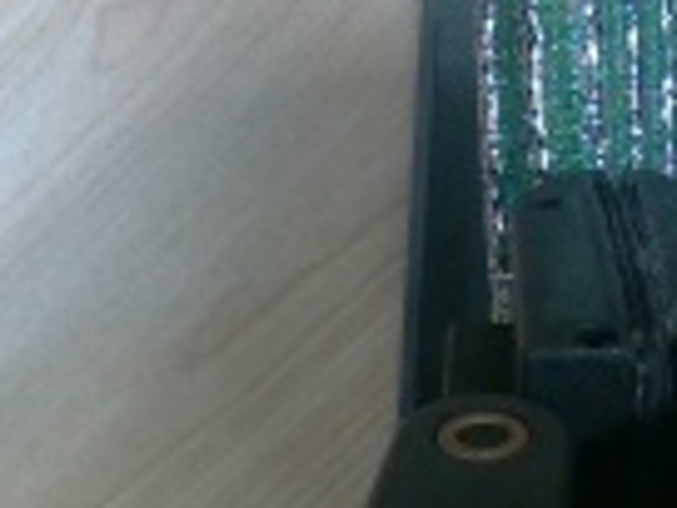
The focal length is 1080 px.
Between the spot at pixel (560, 321) and the spot at pixel (82, 87), which is further from where the shot was taken? Reply in plain English.
I'd go with the spot at pixel (82, 87).

Distance from the spot at pixel (440, 92) to the spot at pixel (82, 87), in inches? Reply in plain English.
Roughly 2.9 inches in a straight line.

Which is the far one, the spot at pixel (440, 92) or the spot at pixel (555, 281)? Reply in plain English.
The spot at pixel (440, 92) is deeper.

Depth to the spot at pixel (669, 301), please. (in inches) Reply in plain English.
The depth is 3.4 inches.

how far away is the spot at pixel (206, 286) from the camera in this shot
(in inches) Reply in plain English.
Maybe 9.0 inches.

